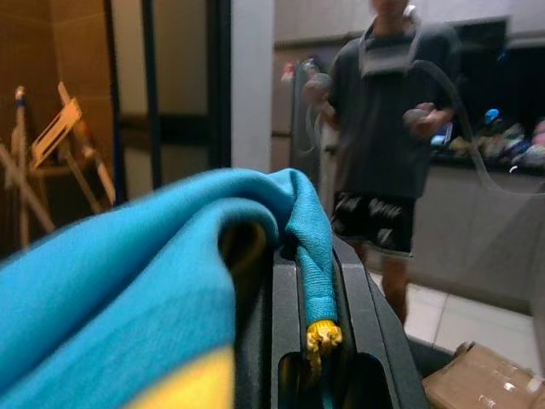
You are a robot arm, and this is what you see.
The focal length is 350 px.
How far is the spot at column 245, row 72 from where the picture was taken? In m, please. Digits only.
0.949
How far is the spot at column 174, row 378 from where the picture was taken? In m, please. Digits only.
0.053
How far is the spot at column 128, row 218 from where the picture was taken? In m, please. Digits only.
0.068
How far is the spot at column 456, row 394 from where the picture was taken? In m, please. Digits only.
1.038
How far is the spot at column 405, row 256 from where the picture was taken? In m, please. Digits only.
1.053
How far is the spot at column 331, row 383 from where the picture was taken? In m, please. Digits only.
0.069
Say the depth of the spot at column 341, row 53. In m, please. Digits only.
1.162
